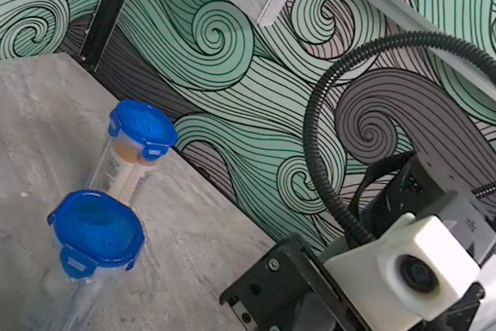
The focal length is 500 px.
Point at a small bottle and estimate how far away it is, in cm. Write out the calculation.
Position in the image: (98, 232)
Endpoints: (24, 320), (121, 204)
Span in the image = √((121 − 24)² + (320 − 204)²) = 151 px
Real span ≈ 15.0 cm
Depth = focal length × real span / span in the image = 500 × 15.0 / 151 = 49.7 cm
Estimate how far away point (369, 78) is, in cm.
82.2
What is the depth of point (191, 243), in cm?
74.3
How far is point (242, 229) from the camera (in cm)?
83.7
